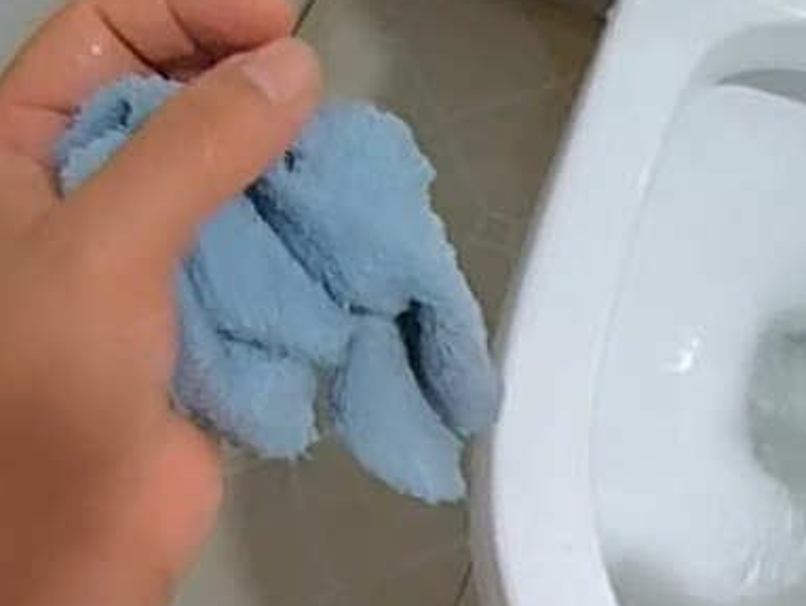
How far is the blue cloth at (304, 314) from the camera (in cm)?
27.4
